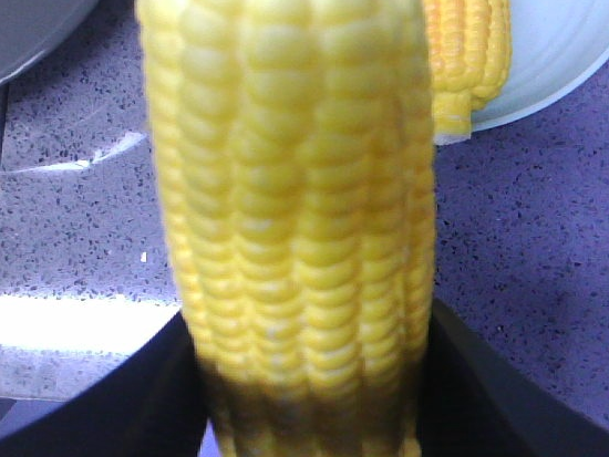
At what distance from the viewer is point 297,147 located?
7.0cm

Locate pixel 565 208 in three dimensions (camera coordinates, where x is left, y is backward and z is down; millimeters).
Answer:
(-116, -240, -9)

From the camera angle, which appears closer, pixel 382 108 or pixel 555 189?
pixel 382 108

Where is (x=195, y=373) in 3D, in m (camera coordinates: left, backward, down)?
(0.020, -0.101, 0.026)

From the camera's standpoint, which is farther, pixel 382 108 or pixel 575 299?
pixel 575 299

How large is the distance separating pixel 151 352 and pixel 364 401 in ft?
0.121

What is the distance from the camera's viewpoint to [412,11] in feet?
0.227

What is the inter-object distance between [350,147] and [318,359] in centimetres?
3.6

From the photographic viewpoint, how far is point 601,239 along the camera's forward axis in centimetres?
23.9

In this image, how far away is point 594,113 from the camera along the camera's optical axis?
24.1cm

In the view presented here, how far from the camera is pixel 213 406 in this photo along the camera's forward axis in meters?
0.103

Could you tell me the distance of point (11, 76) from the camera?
0.749 ft

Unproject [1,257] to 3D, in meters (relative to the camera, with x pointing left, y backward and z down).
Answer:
(0.133, -0.247, 0.012)

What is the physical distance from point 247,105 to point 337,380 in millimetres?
48

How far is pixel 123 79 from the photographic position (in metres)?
0.249

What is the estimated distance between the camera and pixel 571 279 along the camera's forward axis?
239mm

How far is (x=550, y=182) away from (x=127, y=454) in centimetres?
22.3

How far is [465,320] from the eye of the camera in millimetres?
241

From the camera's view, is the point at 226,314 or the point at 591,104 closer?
the point at 226,314

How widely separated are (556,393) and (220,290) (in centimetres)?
20.4
